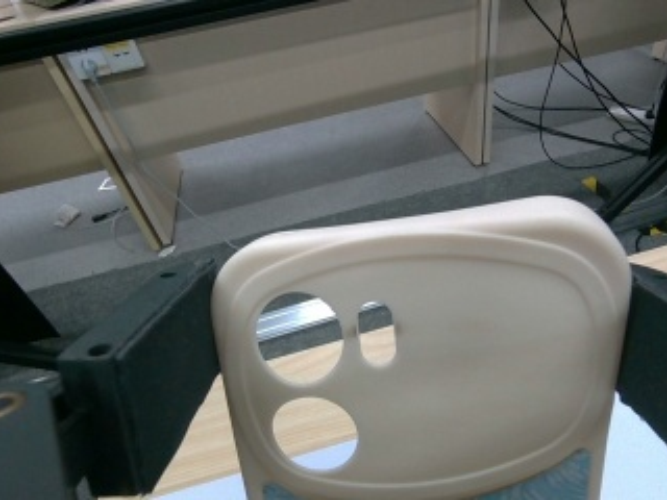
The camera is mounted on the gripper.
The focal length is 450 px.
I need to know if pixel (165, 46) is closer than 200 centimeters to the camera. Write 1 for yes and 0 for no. 1
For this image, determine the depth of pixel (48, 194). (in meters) I'd say 2.098 meters.
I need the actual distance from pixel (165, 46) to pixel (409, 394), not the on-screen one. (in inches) approx 54.7 inches
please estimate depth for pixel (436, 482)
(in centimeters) Somewhere near 9.6 centimeters.
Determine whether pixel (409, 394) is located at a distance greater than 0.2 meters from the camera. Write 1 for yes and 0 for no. 0
